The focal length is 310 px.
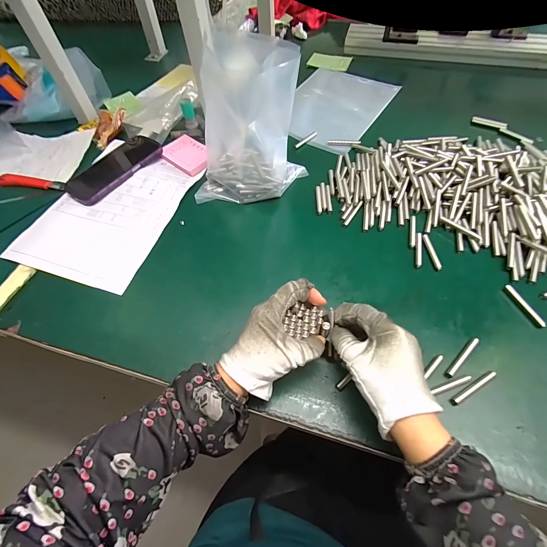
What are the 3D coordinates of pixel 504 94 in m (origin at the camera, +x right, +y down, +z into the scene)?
(0.548, -0.424, 0.730)

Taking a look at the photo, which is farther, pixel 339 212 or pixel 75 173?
pixel 75 173

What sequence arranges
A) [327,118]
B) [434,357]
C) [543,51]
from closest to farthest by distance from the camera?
1. [434,357]
2. [327,118]
3. [543,51]

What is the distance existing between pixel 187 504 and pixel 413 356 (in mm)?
967

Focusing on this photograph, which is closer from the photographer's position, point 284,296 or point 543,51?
point 284,296

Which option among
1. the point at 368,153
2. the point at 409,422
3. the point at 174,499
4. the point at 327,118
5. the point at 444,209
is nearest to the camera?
the point at 409,422

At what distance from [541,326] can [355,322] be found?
0.236 meters

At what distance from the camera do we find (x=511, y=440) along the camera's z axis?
297 mm

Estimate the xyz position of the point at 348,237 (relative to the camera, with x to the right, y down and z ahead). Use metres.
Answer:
(0.110, -0.053, 0.451)

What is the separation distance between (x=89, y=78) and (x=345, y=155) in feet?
1.900

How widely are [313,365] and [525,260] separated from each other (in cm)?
32.0

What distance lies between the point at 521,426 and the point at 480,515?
0.474 ft

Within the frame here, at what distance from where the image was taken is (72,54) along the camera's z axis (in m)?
0.627

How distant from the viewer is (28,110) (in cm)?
66.5

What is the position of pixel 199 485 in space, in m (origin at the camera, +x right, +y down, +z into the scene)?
(-0.226, 0.647, 0.939)

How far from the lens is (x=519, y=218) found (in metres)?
0.431

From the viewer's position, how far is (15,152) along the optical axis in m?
0.624

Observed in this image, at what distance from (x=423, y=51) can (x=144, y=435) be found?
95.3cm

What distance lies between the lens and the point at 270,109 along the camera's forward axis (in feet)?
1.387

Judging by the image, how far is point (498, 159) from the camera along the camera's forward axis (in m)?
0.473

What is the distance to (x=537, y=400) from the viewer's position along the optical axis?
0.321m

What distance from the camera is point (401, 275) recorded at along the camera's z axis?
16.03 inches
